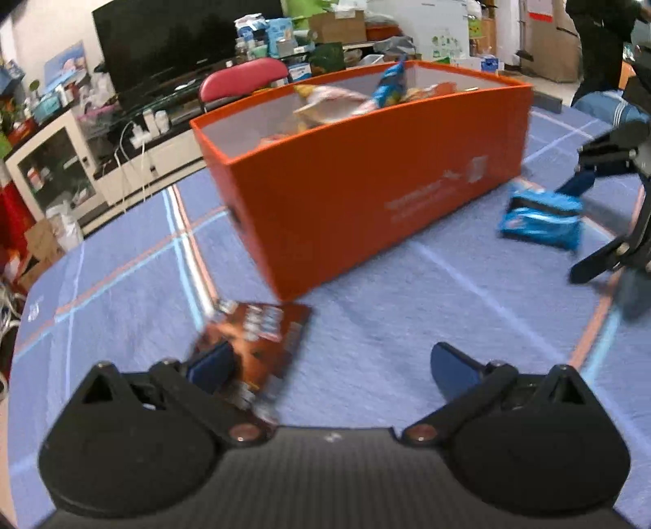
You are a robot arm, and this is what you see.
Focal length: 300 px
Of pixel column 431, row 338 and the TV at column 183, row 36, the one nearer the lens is pixel column 431, row 338.
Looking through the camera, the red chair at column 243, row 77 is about 811 mm away.
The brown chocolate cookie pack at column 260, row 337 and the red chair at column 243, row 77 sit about 966 mm from each other.
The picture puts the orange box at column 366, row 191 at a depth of 177 mm.
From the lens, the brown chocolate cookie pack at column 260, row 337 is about 162 mm away.
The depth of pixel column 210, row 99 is 804 mm.
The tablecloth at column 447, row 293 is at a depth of 188 mm.
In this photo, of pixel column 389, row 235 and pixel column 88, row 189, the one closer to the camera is pixel column 389, row 235.
